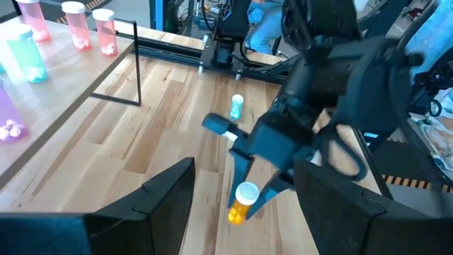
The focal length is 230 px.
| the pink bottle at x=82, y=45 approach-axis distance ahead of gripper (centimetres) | 27 |
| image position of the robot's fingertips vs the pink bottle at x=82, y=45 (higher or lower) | lower |
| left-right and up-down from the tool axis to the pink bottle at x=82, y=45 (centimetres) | left: 23, then up: 6 |
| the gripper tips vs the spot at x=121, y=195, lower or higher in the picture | higher |
